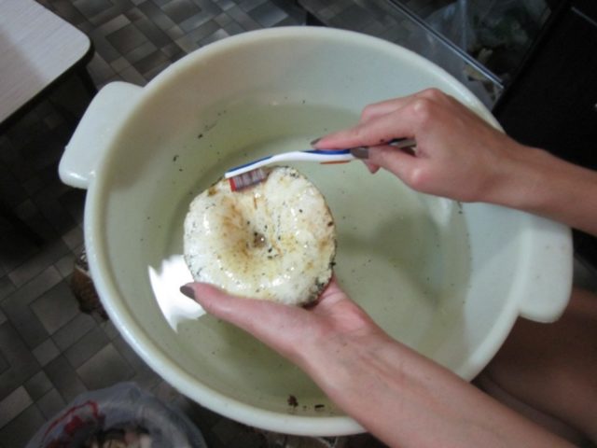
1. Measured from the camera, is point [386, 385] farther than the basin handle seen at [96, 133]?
Nope
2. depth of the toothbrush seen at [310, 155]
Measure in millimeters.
Roughly 559 millimeters
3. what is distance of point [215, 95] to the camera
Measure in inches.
Roughly 25.3 inches
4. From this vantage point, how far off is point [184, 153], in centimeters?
Roughly 66.0 centimeters
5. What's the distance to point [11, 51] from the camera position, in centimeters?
Roughly 71.4 centimeters
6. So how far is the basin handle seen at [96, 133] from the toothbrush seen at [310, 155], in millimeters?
Roughly 182 millimeters
